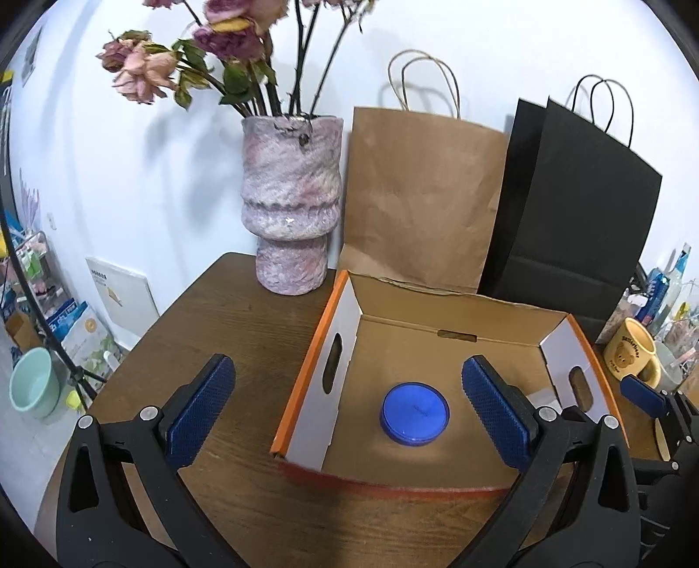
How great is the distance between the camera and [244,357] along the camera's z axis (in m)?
0.27

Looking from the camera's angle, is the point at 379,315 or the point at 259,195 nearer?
the point at 259,195

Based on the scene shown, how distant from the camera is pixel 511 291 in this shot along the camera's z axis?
29.8 centimetres

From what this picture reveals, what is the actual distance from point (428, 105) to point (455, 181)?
0.390 feet

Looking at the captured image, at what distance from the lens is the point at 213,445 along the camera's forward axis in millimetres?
183

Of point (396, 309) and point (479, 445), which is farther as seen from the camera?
point (396, 309)

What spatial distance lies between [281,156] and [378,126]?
0.428ft

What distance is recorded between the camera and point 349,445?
0.663 feet

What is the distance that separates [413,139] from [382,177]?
0.06 meters

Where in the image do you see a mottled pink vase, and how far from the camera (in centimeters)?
[292, 209], 29.1 centimeters

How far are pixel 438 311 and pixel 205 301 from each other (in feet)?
1.03

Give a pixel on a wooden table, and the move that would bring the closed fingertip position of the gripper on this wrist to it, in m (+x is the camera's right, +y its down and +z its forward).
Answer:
(209,331), offset (-0.169, 0.032, 0.167)

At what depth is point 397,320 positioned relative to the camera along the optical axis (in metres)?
0.34

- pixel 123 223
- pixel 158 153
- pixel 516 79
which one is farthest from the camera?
pixel 123 223

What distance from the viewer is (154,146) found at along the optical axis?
392 mm

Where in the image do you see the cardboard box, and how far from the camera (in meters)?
[441,315], 0.323 meters

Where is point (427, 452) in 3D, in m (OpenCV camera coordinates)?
(0.072, 0.159, 0.198)

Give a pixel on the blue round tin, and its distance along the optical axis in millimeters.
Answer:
(414,413), 220 millimeters

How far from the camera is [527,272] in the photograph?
0.28m

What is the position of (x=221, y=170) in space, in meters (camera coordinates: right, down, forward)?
(-0.217, -0.184, 0.402)

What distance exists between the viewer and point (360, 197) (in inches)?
13.51
